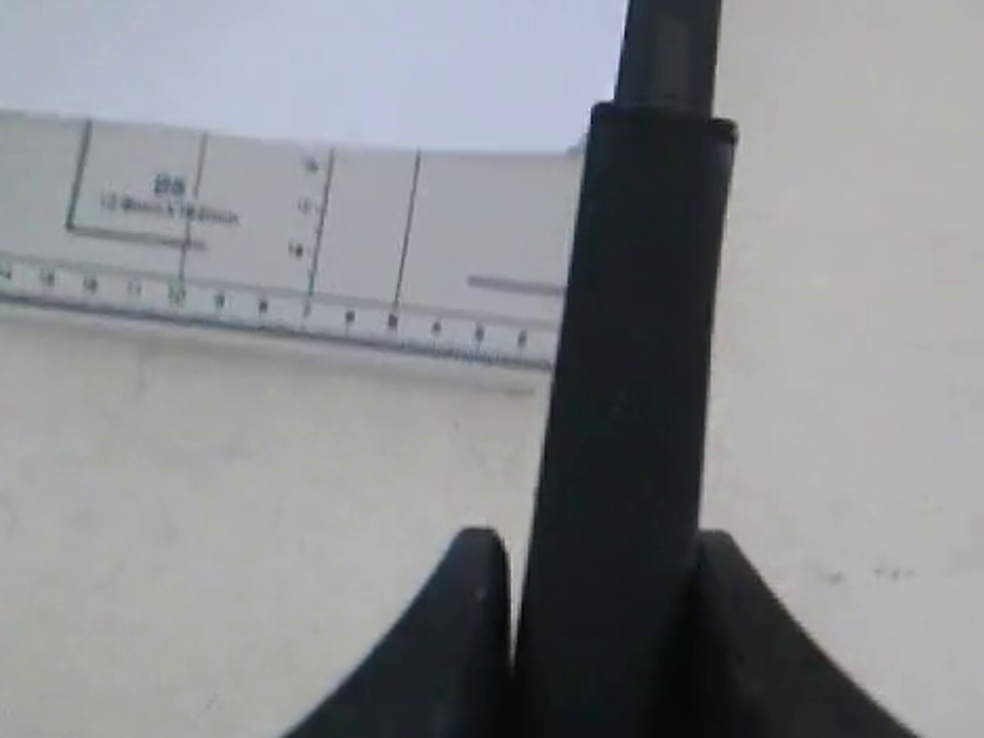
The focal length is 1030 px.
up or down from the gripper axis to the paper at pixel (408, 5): up
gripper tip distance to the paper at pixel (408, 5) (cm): 17
